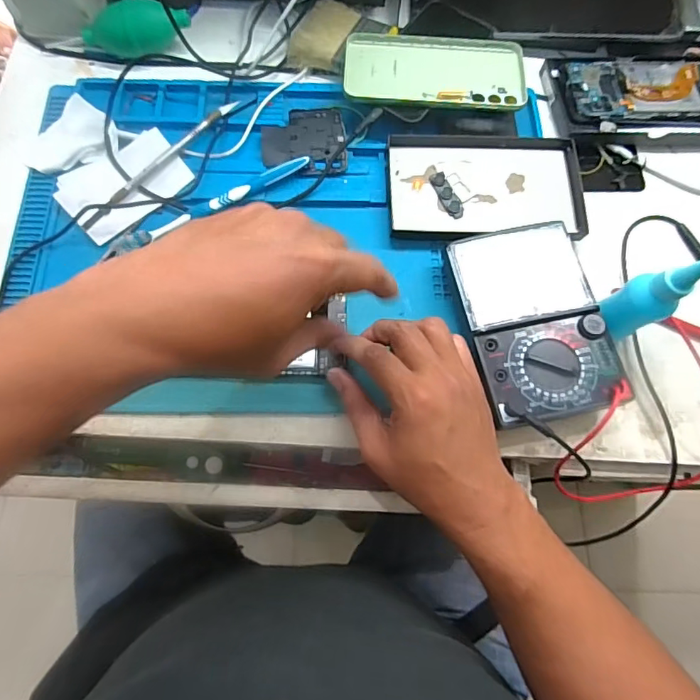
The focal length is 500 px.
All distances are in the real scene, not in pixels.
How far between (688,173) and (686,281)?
22.2 cm

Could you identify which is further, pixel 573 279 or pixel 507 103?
pixel 507 103

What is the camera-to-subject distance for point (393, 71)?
1.468 feet

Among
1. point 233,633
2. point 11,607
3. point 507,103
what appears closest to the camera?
point 233,633

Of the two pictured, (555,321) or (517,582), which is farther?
(555,321)

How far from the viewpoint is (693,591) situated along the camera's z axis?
1274 mm

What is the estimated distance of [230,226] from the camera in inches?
9.36

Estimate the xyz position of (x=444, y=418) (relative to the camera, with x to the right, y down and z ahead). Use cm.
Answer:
(5.9, 4.1, 32.7)

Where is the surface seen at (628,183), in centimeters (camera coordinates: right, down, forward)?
(26.4, -16.1, 47.6)

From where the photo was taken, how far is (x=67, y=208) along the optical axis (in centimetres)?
41.2

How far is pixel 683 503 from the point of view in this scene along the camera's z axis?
1.279m

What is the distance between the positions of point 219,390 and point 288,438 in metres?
0.067

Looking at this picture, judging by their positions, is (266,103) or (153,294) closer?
(153,294)

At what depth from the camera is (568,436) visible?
15.88 inches

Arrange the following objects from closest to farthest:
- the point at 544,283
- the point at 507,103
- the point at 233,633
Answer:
the point at 233,633
the point at 544,283
the point at 507,103

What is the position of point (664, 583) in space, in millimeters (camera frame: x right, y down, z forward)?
(762, 557, 1323)

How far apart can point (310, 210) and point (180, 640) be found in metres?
0.328

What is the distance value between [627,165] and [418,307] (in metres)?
0.257

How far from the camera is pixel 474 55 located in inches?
17.87

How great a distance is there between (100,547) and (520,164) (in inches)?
23.48

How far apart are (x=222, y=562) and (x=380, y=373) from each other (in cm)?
29.2

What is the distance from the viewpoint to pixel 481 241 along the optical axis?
39.9 centimetres

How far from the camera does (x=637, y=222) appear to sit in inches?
18.19
